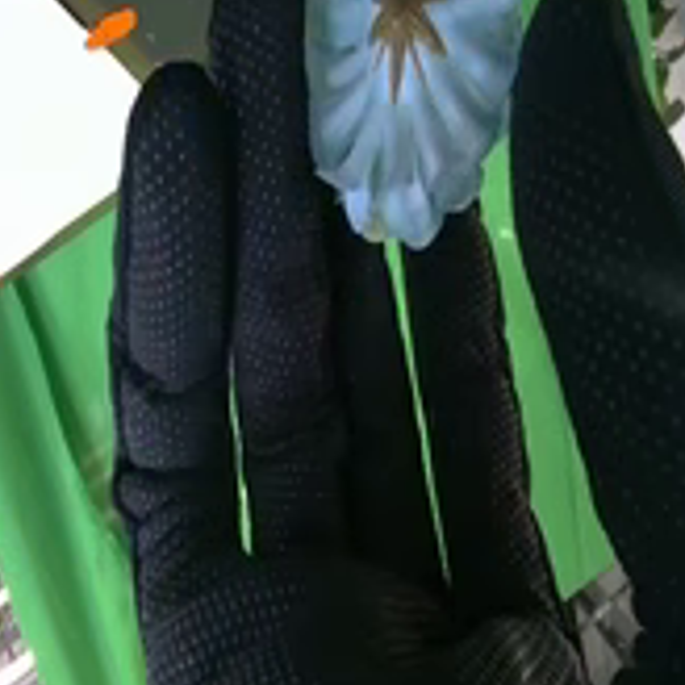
> From point (x=93, y=394), how far is point (x=85, y=482), in m?
0.13 m.
> For the log: distance between point (x=557, y=511) and point (x=545, y=419), in m?
0.16 m.
> Please verify whether the lens is less than 2 m from point (x=93, y=578).
Yes.
> Between point (x=64, y=641) and point (x=10, y=520), what's the distance, in m?
0.22 m.
> For this image, determine the depth of point (x=64, y=641). Answer in m.
1.24 m.
> In this picture, how far from the camera is point (x=557, y=511), in m?
1.31 m.
